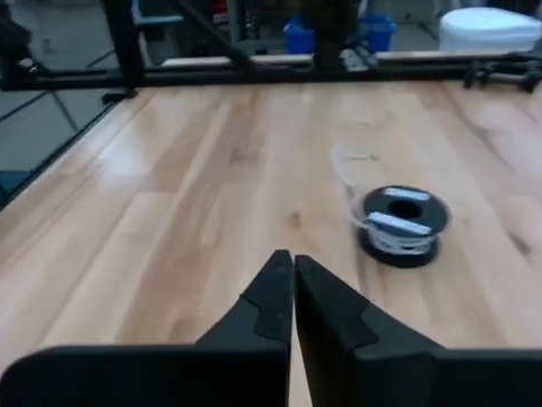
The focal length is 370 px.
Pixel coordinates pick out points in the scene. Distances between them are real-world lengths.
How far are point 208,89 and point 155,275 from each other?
0.441 m

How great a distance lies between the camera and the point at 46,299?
10.89 inches

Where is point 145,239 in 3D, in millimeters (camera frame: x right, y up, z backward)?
(-115, -32, -330)

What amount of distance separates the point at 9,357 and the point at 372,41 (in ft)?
6.493

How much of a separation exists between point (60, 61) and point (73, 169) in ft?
12.900

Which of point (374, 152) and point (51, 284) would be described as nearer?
point (51, 284)

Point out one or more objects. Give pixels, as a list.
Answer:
- thin white cord (388, 242)

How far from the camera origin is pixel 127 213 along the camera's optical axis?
1.192 feet

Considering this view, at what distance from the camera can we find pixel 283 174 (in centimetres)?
40.7

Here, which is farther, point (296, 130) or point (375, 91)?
point (375, 91)

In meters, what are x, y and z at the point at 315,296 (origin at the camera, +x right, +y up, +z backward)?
(0.010, -0.020, -0.079)

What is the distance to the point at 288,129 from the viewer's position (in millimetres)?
500

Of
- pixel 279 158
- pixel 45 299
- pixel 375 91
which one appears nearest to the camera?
pixel 45 299

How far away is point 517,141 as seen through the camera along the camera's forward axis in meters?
0.443

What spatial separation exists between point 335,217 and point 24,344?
0.868ft

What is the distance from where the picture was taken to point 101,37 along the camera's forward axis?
4315 mm

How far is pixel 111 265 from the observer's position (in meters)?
0.305

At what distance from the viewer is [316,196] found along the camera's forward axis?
37.2cm
